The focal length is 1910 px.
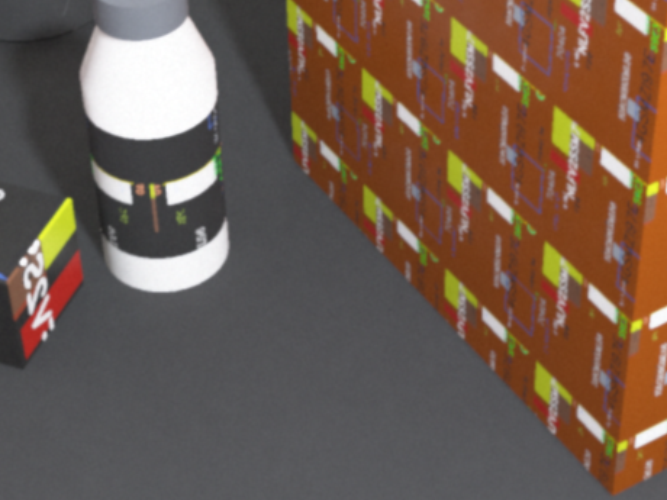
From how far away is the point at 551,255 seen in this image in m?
0.562

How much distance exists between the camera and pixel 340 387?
62.2 cm

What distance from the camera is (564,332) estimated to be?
1.879 ft

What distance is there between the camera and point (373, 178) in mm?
651

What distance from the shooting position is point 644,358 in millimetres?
550

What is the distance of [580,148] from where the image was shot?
0.525m

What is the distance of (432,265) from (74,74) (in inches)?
7.54

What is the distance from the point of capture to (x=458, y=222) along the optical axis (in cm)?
60.7

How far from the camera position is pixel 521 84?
1.771 ft

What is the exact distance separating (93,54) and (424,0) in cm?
11.0

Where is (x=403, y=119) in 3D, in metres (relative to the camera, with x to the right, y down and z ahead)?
(0.023, -0.042, 0.614)

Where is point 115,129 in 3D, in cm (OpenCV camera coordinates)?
(-7.0, -3.9, 61.2)

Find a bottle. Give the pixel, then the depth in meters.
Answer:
(152,128), 0.609 meters
